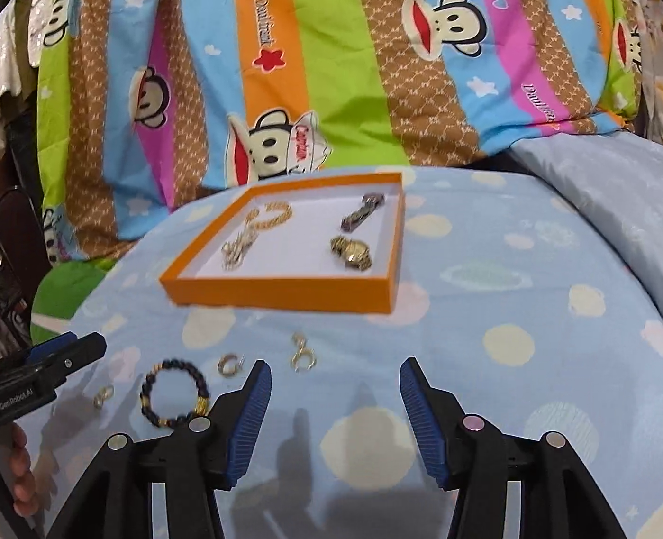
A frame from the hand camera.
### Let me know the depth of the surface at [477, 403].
It's 5.2 inches away.

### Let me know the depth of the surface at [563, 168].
It's 11.3 inches away.

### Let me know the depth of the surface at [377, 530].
It's 3.6 inches away.

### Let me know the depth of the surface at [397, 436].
It's 5.0 inches away.

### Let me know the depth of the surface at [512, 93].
It's 17.4 inches away.

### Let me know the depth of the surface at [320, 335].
It's 7.7 inches away.

